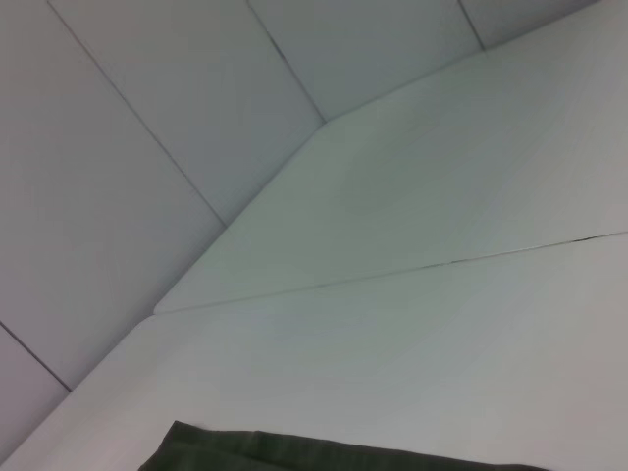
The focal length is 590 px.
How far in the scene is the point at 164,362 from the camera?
2.453 ft

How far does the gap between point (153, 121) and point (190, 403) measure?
1.914ft

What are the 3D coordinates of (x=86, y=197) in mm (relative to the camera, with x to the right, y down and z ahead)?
(-365, -65, 939)

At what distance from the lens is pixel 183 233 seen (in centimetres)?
105.3

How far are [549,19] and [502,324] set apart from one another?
67.7 centimetres

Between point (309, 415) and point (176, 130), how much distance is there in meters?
0.725

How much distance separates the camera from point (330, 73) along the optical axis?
3.934 feet

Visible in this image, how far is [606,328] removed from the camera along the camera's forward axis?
1.174 ft

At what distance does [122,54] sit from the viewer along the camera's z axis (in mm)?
1003

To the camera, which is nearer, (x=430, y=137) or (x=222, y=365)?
(x=222, y=365)

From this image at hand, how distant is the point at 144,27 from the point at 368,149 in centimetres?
44.5

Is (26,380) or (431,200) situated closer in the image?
(431,200)

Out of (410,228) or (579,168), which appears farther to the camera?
(410,228)

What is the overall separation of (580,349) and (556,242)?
0.123 meters

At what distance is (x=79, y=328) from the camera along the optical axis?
0.911m

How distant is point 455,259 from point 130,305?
0.622m

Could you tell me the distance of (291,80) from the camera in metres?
1.248

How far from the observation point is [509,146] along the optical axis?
65.3cm

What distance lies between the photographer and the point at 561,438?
12.36 inches

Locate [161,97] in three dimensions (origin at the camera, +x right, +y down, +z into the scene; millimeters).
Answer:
(-277, -247, 1047)

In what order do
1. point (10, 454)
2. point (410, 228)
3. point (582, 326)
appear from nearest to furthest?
point (582, 326), point (410, 228), point (10, 454)

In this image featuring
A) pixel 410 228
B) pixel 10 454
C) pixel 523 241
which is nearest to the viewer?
pixel 523 241

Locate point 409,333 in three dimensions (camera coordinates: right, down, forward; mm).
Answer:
(71, 75, 474)
